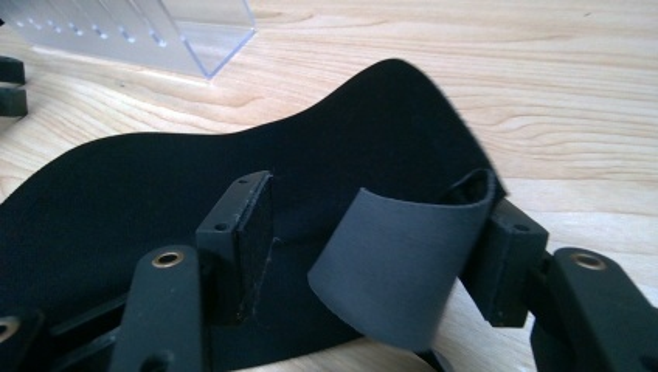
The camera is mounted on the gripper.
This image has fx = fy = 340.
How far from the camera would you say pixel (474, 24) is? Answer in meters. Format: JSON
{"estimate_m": 0.216}
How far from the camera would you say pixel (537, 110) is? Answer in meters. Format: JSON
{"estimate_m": 0.167}
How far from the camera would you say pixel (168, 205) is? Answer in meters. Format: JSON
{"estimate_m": 0.184}
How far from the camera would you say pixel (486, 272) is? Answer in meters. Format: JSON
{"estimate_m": 0.079}
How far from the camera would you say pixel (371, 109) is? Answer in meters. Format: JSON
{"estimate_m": 0.185}
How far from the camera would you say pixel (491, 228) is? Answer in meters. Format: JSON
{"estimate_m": 0.077}
